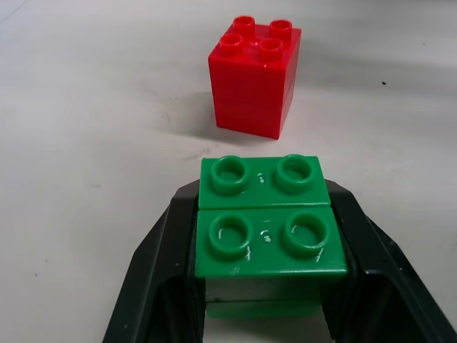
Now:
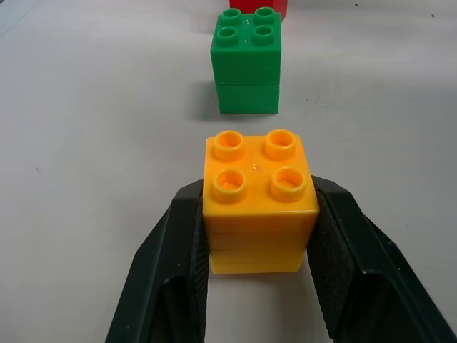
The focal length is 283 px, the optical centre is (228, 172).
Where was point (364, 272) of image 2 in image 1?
on the gripper
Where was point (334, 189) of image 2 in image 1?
on the gripper
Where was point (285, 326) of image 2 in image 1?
out of view
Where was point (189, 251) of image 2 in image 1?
on the gripper
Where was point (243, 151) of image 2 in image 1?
moved
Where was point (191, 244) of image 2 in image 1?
on the gripper
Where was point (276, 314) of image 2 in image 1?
out of view
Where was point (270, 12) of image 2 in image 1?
moved
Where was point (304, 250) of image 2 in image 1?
on the gripper
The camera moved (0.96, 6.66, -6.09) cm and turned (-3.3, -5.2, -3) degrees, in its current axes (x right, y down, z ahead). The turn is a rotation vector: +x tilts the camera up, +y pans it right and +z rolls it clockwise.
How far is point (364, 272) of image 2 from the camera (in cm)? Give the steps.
In image 1: it moves with the camera, so can't triangulate
Depth ≈ 5.8 cm
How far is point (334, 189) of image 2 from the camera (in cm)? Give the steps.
In image 1: it moves with the camera, so can't triangulate
Depth ≈ 7.9 cm
